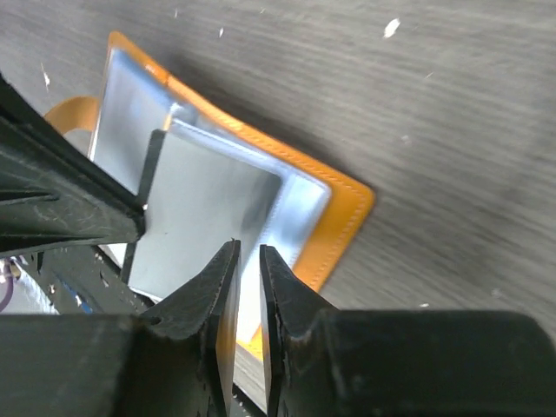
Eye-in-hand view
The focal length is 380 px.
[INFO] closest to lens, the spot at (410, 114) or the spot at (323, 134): the spot at (410, 114)
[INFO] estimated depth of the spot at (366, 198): 5.5 in
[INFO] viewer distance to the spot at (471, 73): 4.6 in
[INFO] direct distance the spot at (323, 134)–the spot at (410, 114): 1.3 in
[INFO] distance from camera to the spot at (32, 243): 5.8 in
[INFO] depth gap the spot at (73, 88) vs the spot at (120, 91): 3.1 in
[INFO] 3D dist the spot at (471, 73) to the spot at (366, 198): 2.0 in
